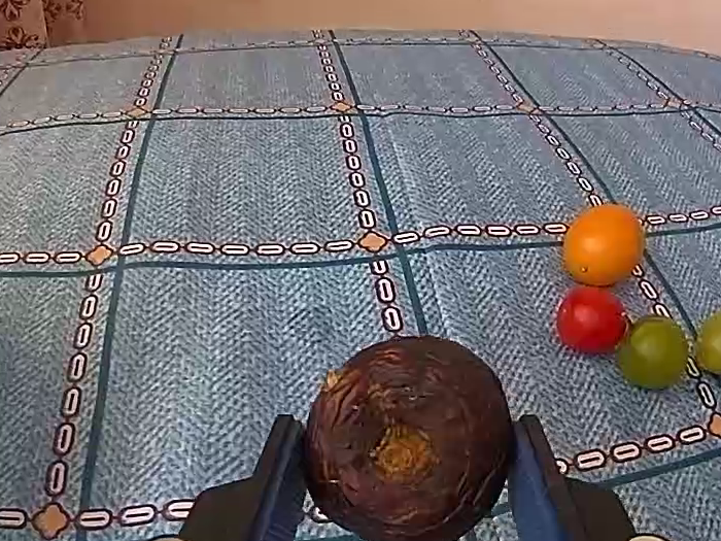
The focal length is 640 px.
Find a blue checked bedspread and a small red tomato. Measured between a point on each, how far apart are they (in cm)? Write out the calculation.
Blue checked bedspread: pixel (182, 226), depth ~ 28.1 cm
Small red tomato: pixel (589, 313), depth ~ 24.2 cm
Difference in the image plane ~ 17.9 cm
Depth difference = 28.1 - 24.2 = 3.9 cm
Straight-line distance = sqrt(difference in the image plane**2 + depth difference**2) = sqrt(17.9**2 + 3.9**2) = 18.3 cm
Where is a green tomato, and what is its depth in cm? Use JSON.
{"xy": [652, 356], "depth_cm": 23.0}
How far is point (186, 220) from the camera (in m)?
0.28
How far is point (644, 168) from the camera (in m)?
0.36
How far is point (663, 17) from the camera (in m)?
1.17
